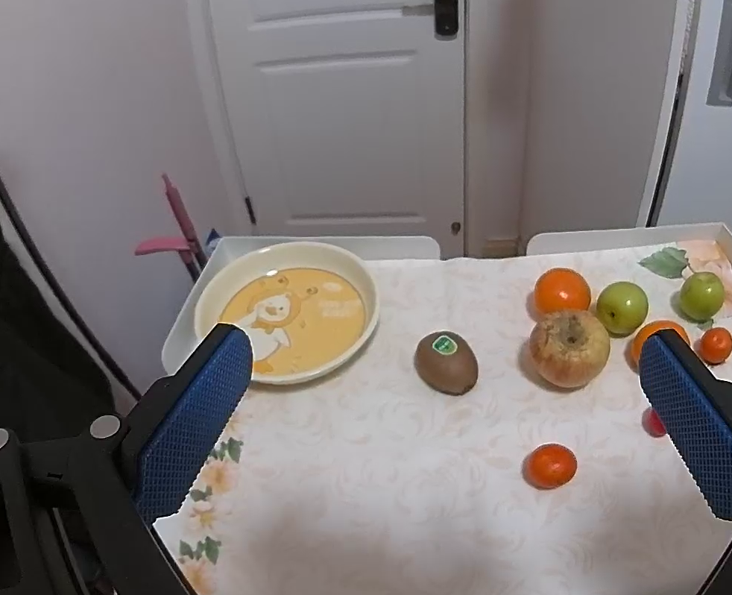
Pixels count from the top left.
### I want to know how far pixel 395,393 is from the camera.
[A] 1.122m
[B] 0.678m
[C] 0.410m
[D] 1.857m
[C]

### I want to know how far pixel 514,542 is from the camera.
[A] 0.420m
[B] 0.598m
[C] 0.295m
[C]

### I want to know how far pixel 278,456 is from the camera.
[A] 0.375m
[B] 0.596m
[A]

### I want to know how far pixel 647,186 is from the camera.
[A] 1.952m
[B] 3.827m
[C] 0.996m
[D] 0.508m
[D]

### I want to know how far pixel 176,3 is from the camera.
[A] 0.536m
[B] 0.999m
[B]

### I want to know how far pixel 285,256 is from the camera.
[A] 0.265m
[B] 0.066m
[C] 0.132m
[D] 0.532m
[D]

